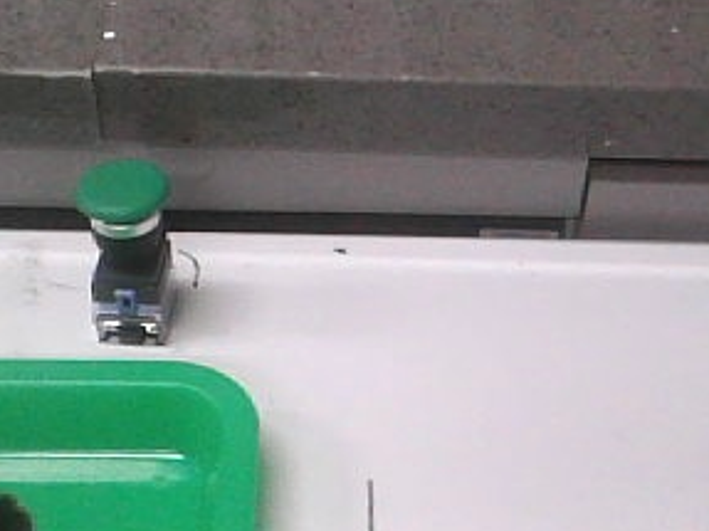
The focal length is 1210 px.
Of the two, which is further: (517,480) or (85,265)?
(85,265)

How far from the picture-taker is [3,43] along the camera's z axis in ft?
1.776

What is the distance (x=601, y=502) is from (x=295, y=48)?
0.775 ft

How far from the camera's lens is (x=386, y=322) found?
1.804 feet

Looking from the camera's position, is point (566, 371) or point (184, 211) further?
point (184, 211)

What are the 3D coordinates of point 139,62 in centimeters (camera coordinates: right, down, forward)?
(-9.5, -8.9, 53.2)

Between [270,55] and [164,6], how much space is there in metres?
0.068

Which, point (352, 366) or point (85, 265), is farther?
point (85, 265)

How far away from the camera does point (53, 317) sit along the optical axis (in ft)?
1.798

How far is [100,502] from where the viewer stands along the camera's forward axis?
1.539 feet

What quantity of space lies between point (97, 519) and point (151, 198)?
0.127m

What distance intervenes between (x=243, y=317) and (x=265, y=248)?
0.050m

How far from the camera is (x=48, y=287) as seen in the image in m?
0.564

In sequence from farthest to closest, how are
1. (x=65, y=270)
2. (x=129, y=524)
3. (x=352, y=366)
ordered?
1. (x=65, y=270)
2. (x=352, y=366)
3. (x=129, y=524)

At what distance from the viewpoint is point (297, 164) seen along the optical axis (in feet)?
1.864

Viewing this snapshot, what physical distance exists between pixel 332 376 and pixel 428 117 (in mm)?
123

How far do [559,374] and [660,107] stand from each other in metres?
0.125

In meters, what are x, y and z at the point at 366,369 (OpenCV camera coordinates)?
(0.005, 0.045, 0.528)

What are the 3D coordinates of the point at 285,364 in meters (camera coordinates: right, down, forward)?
(-0.030, 0.043, 0.530)

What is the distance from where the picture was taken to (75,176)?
57.5cm

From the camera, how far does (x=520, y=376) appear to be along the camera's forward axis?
0.526 m

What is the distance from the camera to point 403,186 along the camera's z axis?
57.9 centimetres

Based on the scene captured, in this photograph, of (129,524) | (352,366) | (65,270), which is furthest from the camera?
(65,270)
